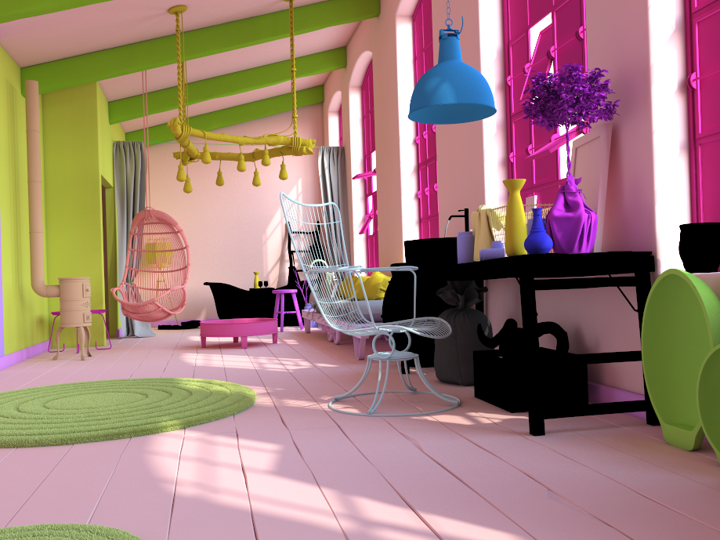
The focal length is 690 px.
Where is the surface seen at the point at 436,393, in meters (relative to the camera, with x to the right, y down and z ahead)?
(0.43, 0.69, 3.90)

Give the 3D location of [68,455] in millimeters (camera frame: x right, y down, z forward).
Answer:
(-1268, 808, 3006)

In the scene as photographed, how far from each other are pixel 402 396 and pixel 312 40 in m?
6.57

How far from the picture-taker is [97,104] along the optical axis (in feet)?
27.7

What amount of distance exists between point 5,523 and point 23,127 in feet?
20.5

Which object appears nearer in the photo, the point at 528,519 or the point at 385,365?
the point at 528,519

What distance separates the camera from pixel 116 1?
6.45m

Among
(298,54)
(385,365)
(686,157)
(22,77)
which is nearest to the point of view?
(686,157)

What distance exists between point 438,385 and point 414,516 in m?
2.51

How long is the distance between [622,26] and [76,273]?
6.88m

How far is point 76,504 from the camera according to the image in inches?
91.7

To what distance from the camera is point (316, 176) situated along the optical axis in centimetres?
1230

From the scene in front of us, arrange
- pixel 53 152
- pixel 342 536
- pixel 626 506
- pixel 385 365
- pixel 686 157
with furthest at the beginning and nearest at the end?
pixel 53 152, pixel 385 365, pixel 686 157, pixel 626 506, pixel 342 536

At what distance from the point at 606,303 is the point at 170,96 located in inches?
298

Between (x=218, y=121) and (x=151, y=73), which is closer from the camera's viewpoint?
(x=151, y=73)

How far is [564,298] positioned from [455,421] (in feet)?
3.86

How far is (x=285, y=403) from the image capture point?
4.13 metres

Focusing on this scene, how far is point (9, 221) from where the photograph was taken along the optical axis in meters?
6.77

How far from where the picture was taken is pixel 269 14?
26.0 ft

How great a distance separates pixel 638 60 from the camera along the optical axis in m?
3.41

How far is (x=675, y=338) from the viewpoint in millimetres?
3029

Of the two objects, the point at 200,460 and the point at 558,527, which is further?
the point at 200,460

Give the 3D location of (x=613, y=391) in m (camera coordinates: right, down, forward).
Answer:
(1.33, 0.64, 3.65)
